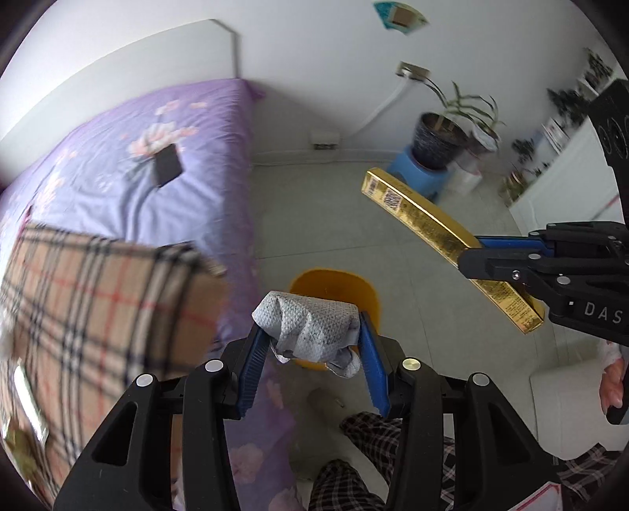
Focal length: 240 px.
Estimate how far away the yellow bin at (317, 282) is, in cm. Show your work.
Physical size ≈ 19.2 cm
Edges: (301, 274), (379, 309)
Size in the image = √((379 - 301)² + (309 - 274)²) = 85 px
Distance = focal length · physical size / size in the image = 240 · 19.2 / 85 = 54.2 cm
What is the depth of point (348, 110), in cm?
94.2
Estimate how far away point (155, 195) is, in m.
0.469
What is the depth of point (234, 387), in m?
0.069
